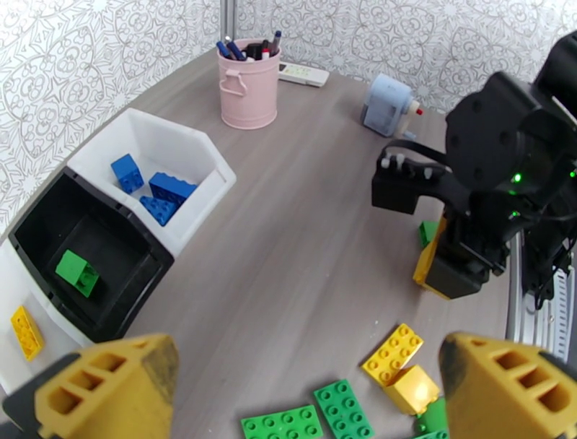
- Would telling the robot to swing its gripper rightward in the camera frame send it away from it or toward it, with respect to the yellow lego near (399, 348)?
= toward it
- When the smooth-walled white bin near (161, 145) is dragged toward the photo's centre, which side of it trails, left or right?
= left
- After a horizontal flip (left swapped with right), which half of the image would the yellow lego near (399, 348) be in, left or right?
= left
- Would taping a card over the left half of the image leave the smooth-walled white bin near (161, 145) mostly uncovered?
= no
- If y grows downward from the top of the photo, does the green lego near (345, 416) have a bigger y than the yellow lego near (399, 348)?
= yes
